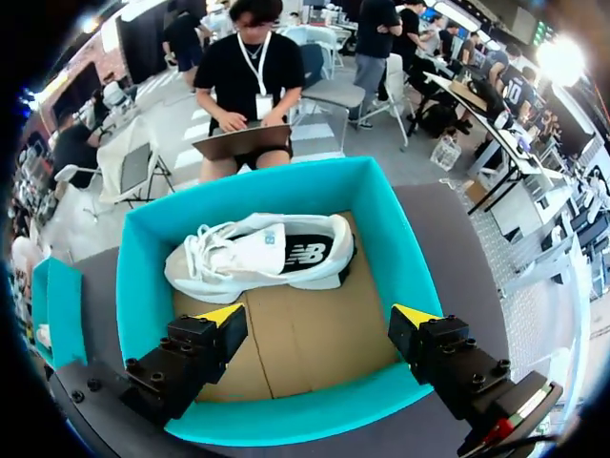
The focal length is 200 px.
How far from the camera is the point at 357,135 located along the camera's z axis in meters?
1.67

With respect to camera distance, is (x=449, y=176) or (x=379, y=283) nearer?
(x=379, y=283)

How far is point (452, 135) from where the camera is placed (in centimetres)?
151.2

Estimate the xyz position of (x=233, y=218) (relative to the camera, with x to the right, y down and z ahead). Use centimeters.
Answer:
(-13.4, -2.7, 29.8)

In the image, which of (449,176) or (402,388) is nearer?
(402,388)

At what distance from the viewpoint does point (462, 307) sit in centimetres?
30.9

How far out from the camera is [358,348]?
0.27m

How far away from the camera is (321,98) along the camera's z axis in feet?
3.83

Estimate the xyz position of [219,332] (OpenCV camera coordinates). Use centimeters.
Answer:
(-4.7, 4.6, 7.8)

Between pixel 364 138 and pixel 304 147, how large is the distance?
57.3 cm

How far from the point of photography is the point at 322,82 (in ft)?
4.28

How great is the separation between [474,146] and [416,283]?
294.3 cm

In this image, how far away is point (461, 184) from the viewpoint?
155.3 cm

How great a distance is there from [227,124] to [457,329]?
0.93 metres

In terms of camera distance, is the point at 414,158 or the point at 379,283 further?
the point at 414,158

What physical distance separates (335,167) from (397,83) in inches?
64.38

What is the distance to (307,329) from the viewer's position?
281mm
